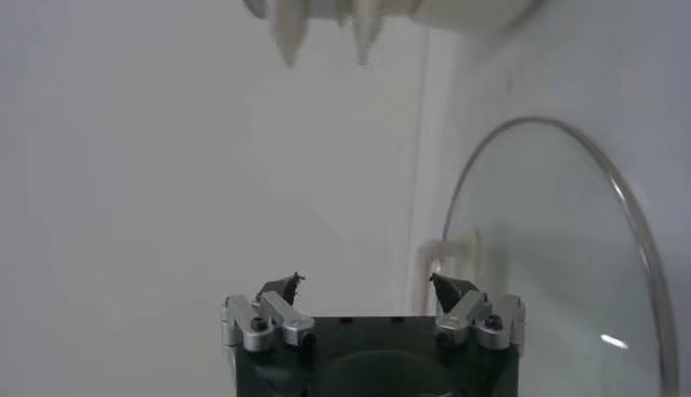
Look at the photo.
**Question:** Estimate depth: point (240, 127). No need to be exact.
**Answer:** 61 cm

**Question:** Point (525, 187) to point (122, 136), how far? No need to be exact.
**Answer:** 62 cm

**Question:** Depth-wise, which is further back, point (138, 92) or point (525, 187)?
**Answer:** point (138, 92)

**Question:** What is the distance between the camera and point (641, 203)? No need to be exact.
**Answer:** 17 cm

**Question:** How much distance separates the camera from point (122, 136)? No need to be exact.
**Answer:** 60 cm

